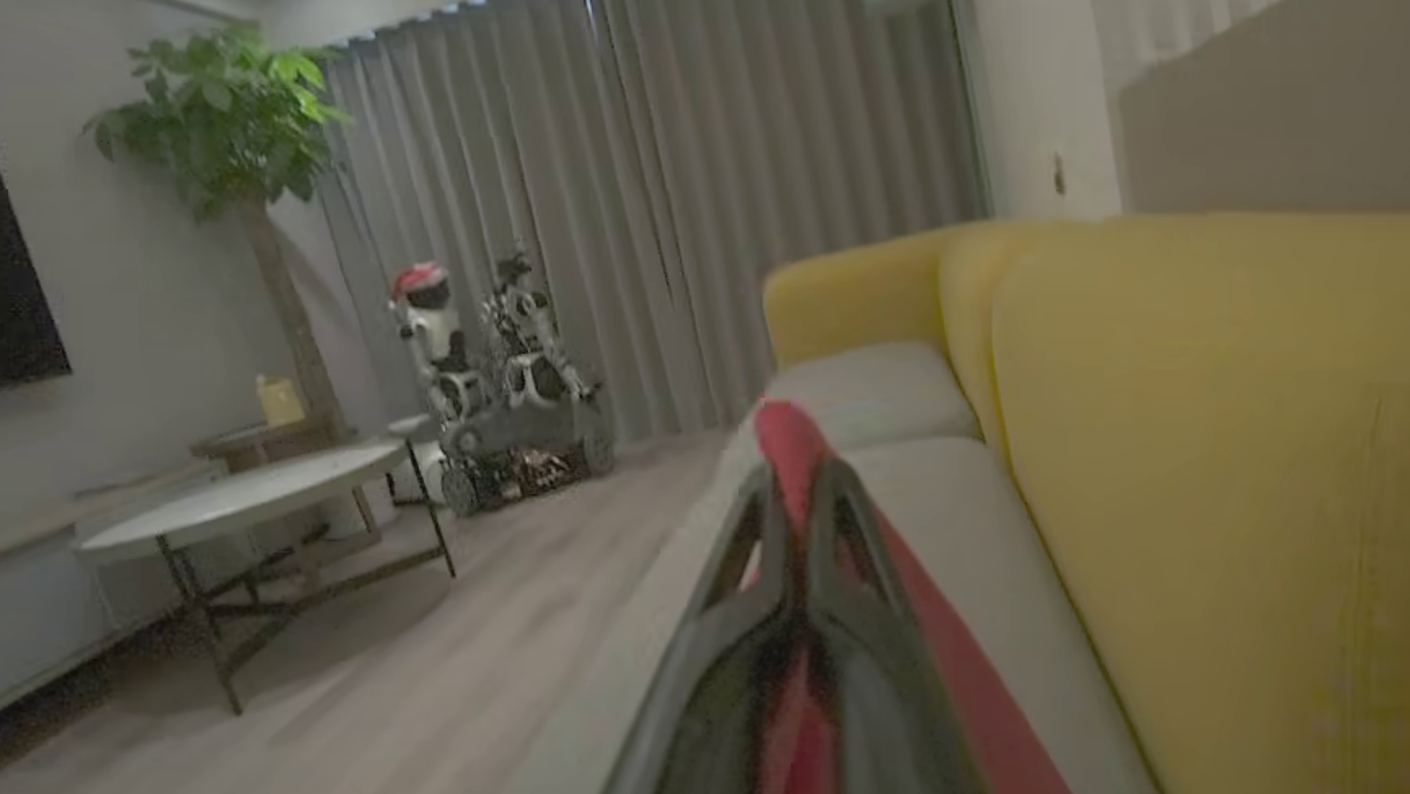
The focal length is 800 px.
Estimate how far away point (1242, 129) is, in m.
1.003
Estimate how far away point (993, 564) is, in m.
0.918
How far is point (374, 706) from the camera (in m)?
1.723
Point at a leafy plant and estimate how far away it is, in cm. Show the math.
Location: (229, 119)
Endpoints: (199, 31), (233, 203)
Span in pixels = sqrt((233 - 199)^2 + (203 - 31)^2) = 175 px
True span ≈ 60.7 cm
Depth = focal length * true span / span in pixels = 800 * 60.7 / 175 = 277.5 cm
